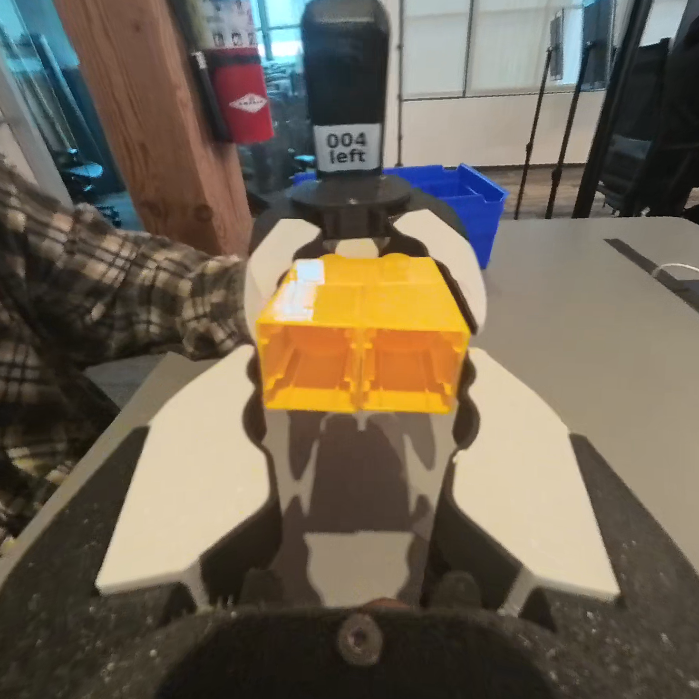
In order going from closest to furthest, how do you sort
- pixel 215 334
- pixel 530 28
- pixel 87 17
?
pixel 215 334 → pixel 87 17 → pixel 530 28

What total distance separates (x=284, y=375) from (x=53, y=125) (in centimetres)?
432.7

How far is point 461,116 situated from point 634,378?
5.053 m

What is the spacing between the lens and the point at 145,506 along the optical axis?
0.228ft

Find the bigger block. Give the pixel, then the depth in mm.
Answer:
(368, 273), 148 mm

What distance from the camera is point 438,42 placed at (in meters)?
4.301

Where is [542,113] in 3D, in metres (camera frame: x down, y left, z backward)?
(-2.551, -2.127, -4.351)

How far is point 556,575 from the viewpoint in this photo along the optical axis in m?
0.057

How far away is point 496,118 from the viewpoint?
4.504 meters

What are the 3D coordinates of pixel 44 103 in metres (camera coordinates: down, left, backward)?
(-1.916, 2.415, -3.285)

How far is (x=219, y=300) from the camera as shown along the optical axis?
1.220ft

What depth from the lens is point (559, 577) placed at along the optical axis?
57mm

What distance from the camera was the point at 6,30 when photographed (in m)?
3.071

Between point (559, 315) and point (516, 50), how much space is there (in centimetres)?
515.6

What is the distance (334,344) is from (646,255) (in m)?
0.634

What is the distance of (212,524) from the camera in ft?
0.216

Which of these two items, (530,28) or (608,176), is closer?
(608,176)

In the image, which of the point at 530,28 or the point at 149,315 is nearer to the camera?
the point at 149,315
